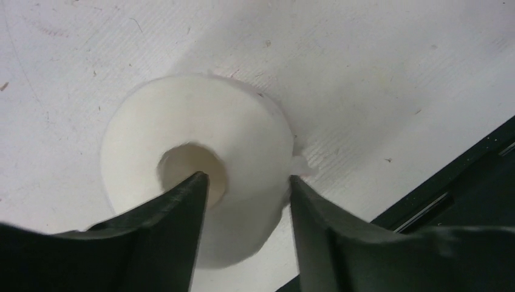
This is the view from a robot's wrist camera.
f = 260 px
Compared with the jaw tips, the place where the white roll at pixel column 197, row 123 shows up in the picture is higher.
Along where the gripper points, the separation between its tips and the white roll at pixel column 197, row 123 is 1.5cm.
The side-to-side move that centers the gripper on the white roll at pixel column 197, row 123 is 2.5cm left.
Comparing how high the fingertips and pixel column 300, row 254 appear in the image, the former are higher.
